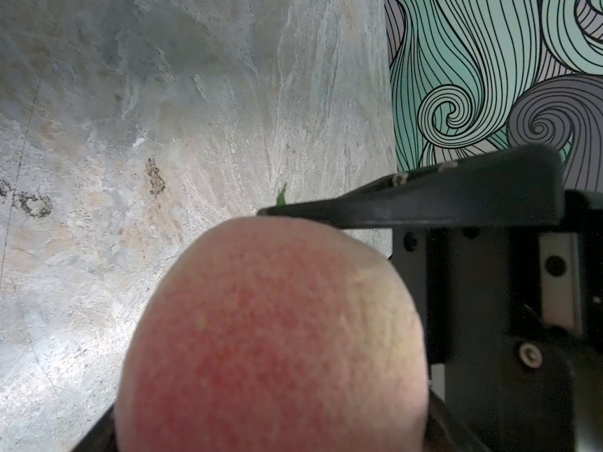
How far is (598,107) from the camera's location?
1.885 ft

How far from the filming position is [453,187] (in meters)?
0.109

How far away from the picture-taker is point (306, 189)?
44.7 centimetres

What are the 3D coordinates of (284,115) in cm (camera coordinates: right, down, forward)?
(-2.2, -12.3, 40.1)

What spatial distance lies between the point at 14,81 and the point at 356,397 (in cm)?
25.0

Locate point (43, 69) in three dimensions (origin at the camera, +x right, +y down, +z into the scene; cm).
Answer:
(-16.6, -9.4, 20.4)

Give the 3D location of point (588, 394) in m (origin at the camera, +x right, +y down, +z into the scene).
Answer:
(0.078, 0.043, 0.103)

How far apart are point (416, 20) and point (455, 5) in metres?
0.066

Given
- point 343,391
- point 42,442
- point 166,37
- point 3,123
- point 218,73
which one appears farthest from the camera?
point 218,73

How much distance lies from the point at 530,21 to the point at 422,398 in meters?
0.694

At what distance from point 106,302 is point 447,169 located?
244 millimetres

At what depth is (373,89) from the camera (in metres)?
0.591

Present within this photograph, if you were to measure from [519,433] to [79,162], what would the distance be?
0.267 m

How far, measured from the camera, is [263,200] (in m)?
0.379

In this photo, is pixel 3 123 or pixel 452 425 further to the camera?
pixel 3 123

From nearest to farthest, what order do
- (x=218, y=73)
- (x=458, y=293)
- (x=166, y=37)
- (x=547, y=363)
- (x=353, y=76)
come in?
(x=547, y=363), (x=458, y=293), (x=166, y=37), (x=218, y=73), (x=353, y=76)

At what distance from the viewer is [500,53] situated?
0.607m

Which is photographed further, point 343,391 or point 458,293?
point 458,293

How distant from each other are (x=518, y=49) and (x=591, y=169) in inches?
8.75

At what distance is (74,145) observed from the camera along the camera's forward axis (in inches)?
8.75

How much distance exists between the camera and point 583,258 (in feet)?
0.368

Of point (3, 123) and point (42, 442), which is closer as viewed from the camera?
point (3, 123)

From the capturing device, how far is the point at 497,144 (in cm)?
66.2
